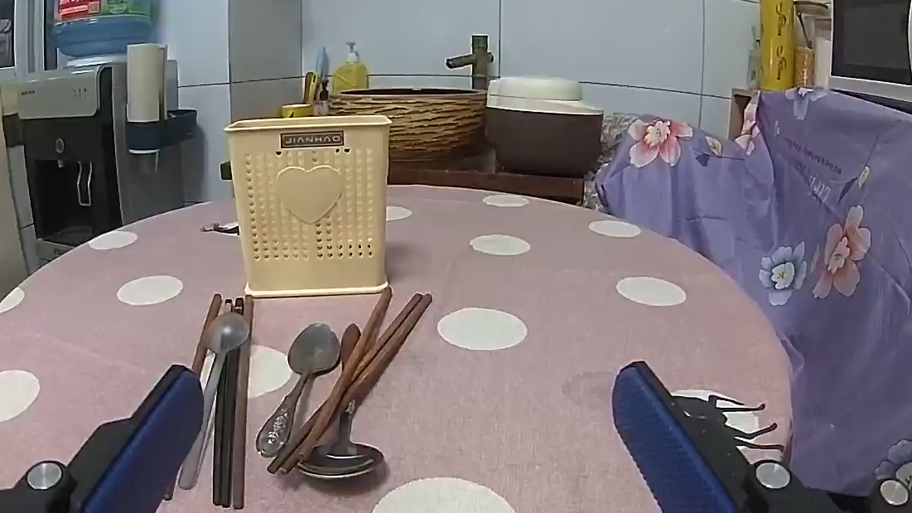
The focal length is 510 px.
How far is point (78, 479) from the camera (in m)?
0.061
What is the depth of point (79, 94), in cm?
89.4
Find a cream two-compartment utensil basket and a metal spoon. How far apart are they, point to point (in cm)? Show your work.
Cream two-compartment utensil basket: at (311, 179), depth ≈ 42.6 cm
Metal spoon: at (315, 351), depth ≈ 34.1 cm
Offset in the image plane ≈ 12.7 cm
Depth offset = 42.6 − 34.1 = 8.5 cm
Distance = √(offset in the image plane² + depth offset²) = √(12.7² + 8.5²) = 15.3 cm
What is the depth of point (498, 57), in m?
1.359
